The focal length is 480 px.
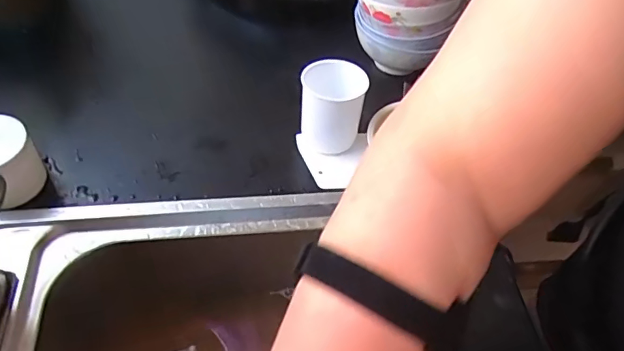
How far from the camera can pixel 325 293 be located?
251mm

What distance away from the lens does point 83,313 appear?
0.456 m

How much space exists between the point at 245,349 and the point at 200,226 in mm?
154

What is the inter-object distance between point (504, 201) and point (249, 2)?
1.799 feet

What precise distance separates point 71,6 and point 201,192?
15.27 inches

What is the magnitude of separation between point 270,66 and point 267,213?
0.326 metres

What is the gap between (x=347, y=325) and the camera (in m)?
0.242

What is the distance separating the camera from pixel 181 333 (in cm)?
52.9

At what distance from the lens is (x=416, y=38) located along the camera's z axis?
1.813 ft

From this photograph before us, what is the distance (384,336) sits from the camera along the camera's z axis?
0.238m

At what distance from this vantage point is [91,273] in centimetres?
45.3

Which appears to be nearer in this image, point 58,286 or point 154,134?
point 58,286

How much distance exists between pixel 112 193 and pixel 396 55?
35.8cm

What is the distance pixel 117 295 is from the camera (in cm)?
47.3

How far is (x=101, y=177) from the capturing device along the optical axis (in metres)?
0.499

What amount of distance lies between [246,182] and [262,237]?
2.43 inches

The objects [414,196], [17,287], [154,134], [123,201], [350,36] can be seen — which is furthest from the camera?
[350,36]

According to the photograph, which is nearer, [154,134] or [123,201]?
[123,201]

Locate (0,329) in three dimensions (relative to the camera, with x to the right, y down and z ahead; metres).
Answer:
(-0.253, 0.125, 0.393)

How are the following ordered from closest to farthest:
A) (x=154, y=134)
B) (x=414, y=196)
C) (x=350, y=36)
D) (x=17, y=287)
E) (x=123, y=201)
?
1. (x=414, y=196)
2. (x=17, y=287)
3. (x=123, y=201)
4. (x=154, y=134)
5. (x=350, y=36)

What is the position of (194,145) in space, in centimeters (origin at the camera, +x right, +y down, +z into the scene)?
(-13.1, -3.3, 54.0)

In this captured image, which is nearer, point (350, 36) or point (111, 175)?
point (111, 175)

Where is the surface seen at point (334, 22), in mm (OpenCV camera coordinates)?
(31, -210, 664)
